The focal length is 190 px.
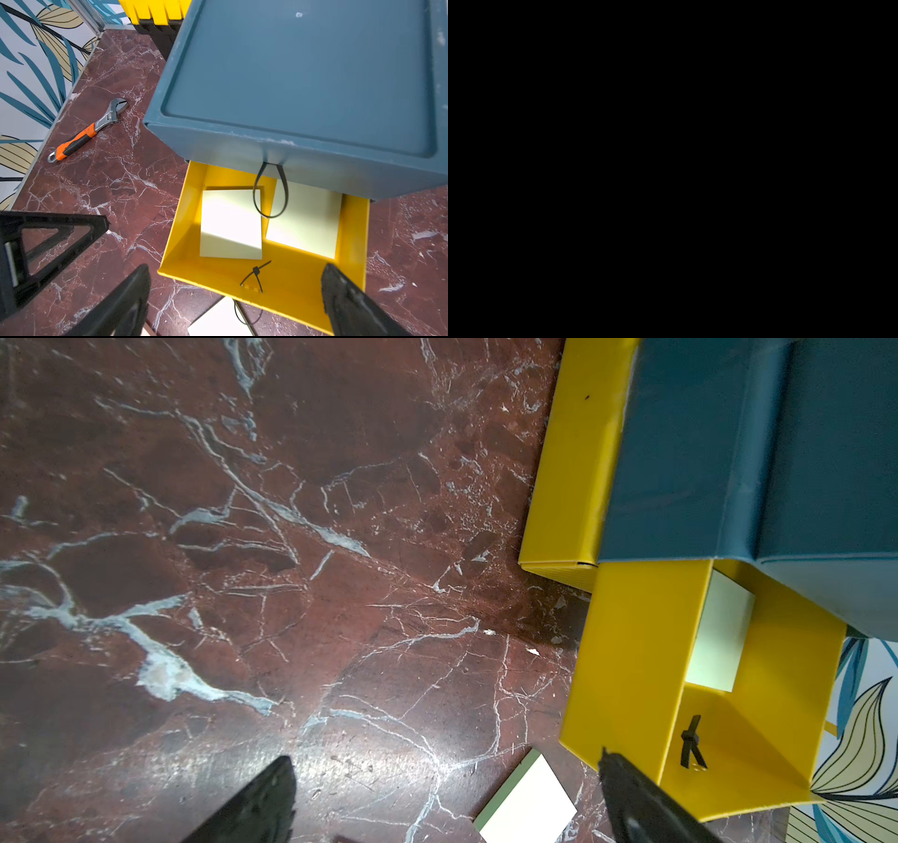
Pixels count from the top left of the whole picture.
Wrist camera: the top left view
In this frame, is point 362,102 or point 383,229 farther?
point 383,229

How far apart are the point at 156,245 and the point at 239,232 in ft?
0.60

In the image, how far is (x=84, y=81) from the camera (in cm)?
49.9

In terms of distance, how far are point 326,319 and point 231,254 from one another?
10.8cm

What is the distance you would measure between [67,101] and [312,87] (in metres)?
0.59

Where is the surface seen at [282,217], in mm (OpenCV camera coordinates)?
(71, 55, 224)

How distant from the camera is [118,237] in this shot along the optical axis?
359 millimetres

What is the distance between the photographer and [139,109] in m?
0.44

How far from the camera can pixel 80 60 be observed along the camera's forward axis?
0.57 meters

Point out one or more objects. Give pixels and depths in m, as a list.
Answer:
- orange-handled wrench (89,130): 0.431 m

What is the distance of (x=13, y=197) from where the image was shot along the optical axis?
0.46 meters

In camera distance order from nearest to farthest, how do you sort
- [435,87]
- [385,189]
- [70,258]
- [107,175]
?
[435,87] → [385,189] → [70,258] → [107,175]

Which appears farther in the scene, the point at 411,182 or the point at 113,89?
the point at 113,89

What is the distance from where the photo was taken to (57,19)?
19.85 inches

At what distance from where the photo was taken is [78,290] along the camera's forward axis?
1.136 feet

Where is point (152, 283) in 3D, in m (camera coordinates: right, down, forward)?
(-0.118, 0.180, 0.324)

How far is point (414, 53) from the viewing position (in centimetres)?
10.9

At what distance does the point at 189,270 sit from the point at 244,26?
22.0 centimetres
